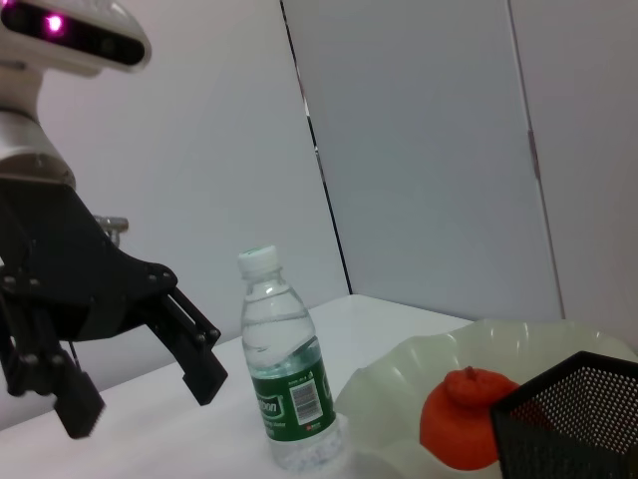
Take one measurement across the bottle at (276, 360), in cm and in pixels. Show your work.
Physical size: about 5.9 cm
Endpoints: (248, 368), (320, 349)
Size in the image = sqrt((320 - 248)^2 + (368 - 349)^2) = 74 px
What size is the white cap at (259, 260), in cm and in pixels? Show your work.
Physical size: about 3.0 cm
Endpoints: (240, 266), (277, 256)
Size in the image = sqrt((277 - 240)^2 + (266 - 256)^2) = 38 px
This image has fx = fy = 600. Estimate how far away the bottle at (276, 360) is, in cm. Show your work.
Distance = focal length * physical size / size in the image = 600 * 5.9 / 74 = 47.8 cm
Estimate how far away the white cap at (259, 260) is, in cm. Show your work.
Distance = focal length * physical size / size in the image = 600 * 3.0 / 38 = 47.4 cm
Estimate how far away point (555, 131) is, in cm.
54.4
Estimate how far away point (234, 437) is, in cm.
57.1
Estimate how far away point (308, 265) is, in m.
0.935
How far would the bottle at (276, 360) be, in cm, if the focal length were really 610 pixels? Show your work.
Distance = focal length * physical size / size in the image = 610 * 5.9 / 74 = 48.6 cm
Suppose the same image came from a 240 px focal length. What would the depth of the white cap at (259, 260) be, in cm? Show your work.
Distance = focal length * physical size / size in the image = 240 * 3.0 / 38 = 18.9 cm
